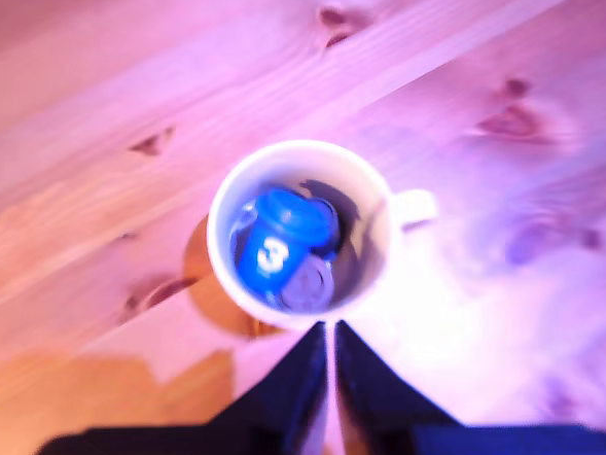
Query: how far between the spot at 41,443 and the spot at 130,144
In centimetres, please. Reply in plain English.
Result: About 21.6 centimeters.
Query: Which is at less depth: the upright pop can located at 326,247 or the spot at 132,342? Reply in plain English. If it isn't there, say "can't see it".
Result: can't see it
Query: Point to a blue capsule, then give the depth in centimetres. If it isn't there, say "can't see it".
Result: 282,240, 28.0 centimeters
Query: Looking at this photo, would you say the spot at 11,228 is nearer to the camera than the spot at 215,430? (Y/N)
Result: N
